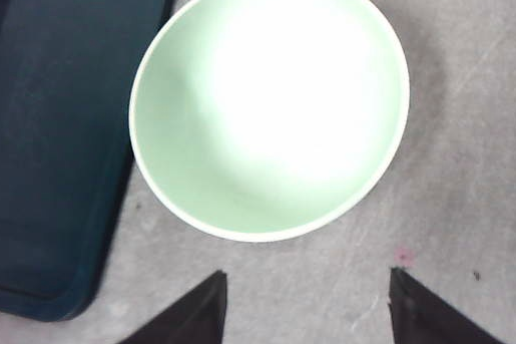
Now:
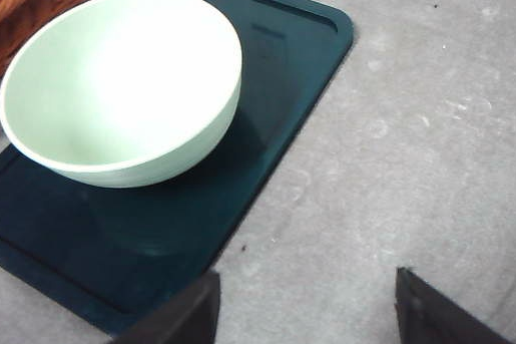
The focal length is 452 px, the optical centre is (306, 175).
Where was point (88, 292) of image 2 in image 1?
[16, 291]
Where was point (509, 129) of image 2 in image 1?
out of view
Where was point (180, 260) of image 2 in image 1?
[84, 237]
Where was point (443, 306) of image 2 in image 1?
on the gripper
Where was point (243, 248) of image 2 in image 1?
[138, 206]
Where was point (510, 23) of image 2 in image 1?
out of view
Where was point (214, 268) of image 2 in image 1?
[118, 233]
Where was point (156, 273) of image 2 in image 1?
[67, 255]
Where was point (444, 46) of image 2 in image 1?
out of view
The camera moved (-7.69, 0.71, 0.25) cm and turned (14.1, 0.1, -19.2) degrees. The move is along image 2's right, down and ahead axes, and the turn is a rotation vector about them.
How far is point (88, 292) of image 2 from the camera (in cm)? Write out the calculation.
In image 1: (16, 291)
Lens distortion: small
Corrected for the turn = (16, 291) rotated by (-14.1, -0.1, 19.2) degrees = (-48, 303)
Shift in x = -48 − 88 = -136 px
Pixels from centre = -48 − 306 = -354 px
Depth = (focal length × move right − pixels from centre × move ahead) ÷ shift = (452 × (-7.69) − (-354) × 0.25) ÷ (-136) = (-3475.88 − (-88.5)) ÷ (-136) = -3387.38 ÷ (-136) = 24.9 cm
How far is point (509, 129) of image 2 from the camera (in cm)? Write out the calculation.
In image 1: out of view, so can't triangulate
Estimated depth ≈ 29.3 cm
